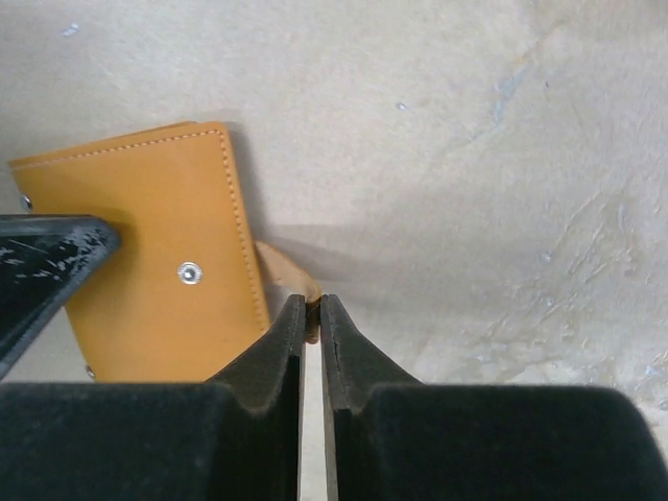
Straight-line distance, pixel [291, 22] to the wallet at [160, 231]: 8.6 centimeters.
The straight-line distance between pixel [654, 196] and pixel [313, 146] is 12.6 centimeters.
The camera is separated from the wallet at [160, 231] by 16.5 centimeters.
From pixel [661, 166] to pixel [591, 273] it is 4.5 centimeters.
